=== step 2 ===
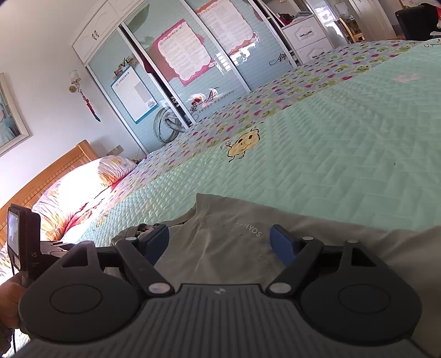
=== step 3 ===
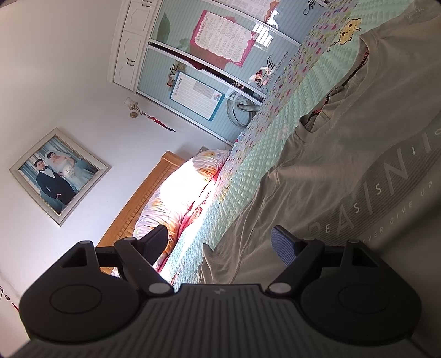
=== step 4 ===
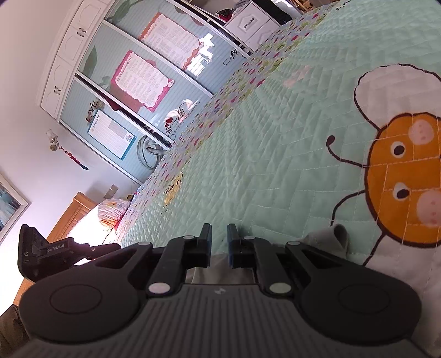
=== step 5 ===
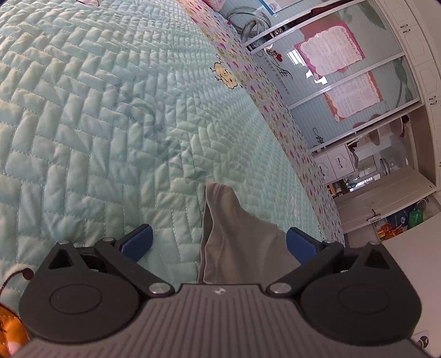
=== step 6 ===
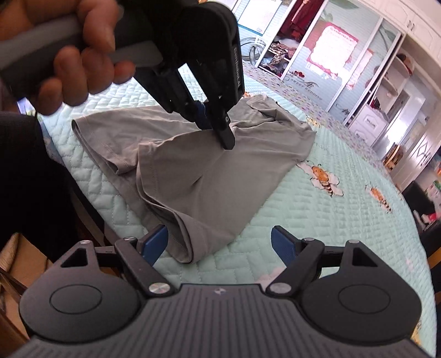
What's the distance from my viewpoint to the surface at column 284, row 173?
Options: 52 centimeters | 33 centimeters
33 centimeters
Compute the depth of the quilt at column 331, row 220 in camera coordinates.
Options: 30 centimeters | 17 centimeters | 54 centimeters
30 centimeters
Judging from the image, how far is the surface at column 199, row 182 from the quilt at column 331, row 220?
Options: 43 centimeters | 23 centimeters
23 centimeters
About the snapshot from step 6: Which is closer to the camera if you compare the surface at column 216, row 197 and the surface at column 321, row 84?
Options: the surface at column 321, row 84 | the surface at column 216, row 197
the surface at column 216, row 197
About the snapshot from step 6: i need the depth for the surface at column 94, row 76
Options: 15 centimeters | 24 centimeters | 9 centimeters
9 centimeters
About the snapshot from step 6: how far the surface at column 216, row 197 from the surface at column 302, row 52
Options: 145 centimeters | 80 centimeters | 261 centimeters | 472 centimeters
261 centimeters
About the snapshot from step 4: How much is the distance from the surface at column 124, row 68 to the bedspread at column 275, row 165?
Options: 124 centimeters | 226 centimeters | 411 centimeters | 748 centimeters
226 centimeters
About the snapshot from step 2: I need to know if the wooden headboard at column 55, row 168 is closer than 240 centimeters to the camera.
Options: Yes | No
Yes
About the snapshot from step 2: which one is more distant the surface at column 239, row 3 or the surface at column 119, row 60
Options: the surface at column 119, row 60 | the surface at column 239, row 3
the surface at column 119, row 60
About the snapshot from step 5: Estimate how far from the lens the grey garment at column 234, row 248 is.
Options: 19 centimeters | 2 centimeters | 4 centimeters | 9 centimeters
19 centimeters
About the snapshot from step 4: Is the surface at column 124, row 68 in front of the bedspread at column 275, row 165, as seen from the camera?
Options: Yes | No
No
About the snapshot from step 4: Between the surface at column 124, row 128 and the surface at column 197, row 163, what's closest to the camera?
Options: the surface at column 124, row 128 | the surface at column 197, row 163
the surface at column 197, row 163
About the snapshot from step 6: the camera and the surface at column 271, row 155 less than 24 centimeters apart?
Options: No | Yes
No
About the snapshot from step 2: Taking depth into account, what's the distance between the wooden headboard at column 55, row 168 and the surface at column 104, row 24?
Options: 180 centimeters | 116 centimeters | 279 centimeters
180 centimeters
